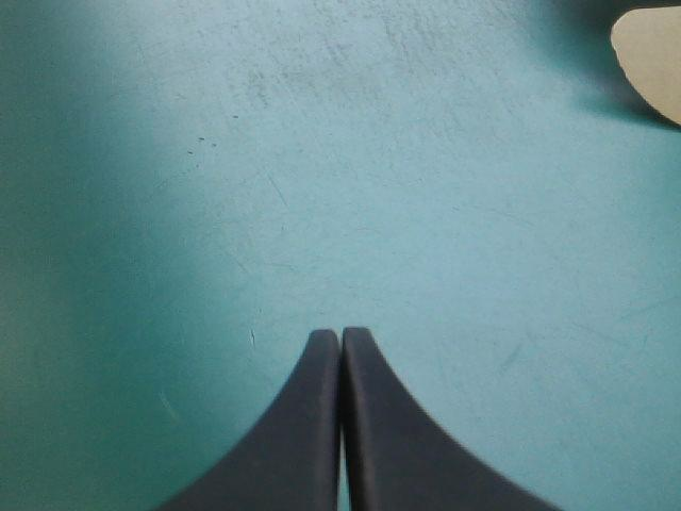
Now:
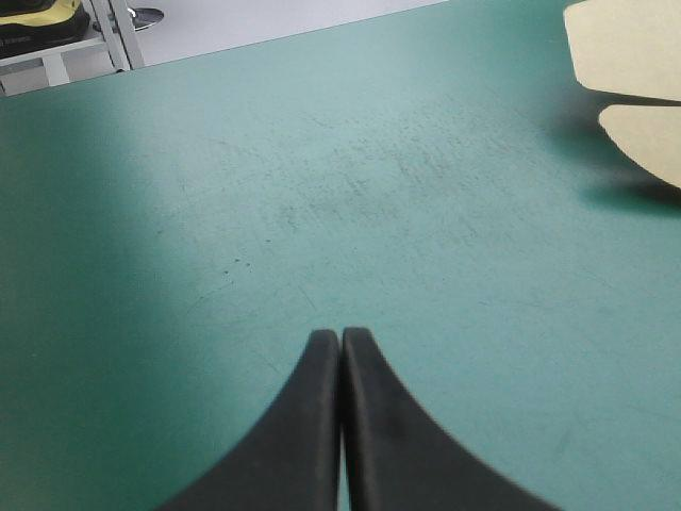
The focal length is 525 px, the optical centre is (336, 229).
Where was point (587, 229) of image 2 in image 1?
[575, 129]
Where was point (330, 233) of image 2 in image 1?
[304, 113]
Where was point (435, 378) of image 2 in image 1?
[401, 287]
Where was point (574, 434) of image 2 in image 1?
[523, 349]
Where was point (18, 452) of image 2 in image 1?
out of view
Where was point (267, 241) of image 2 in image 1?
[235, 116]
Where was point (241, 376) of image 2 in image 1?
[209, 274]
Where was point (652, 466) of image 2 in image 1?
[587, 383]
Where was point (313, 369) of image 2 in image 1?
on the gripper
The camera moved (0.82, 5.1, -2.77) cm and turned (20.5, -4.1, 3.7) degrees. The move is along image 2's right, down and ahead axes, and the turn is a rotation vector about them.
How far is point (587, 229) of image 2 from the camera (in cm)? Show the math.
Same point in image 1: (575, 129)
Lens distortion: small
Without the rotation = (575, 129) rotated by (-20.5, 4.1, -3.7) degrees = (619, 302)
Shift in y = 302 - 229 = 73 px
Pixels from centre = 302 - 229 = 73 px
Depth = (focal length * move down - pixels from centre * move ahead) / shift = (525 * 5.1 - 73 * (-2.77)) / 73 = (2677.5 - (-202.21)) / 73 = 2879.71 / 73 = 39.4 cm
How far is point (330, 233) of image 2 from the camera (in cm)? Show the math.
Same point in image 1: (304, 113)
Lens distortion: small
Without the rotation = (304, 113) rotated by (-20.5, 4.1, -3.7) degrees = (341, 304)
Shift in y = 304 - 233 = 71 px
Pixels from centre = 304 - 229 = 75 px
Depth = (focal length * move down - pixels from centre * move ahead) / shift = (525 * 5.1 - 75 * (-2.77)) / 71 = (2677.5 - (-207.75)) / 71 = 2885.25 / 71 = 40.6 cm
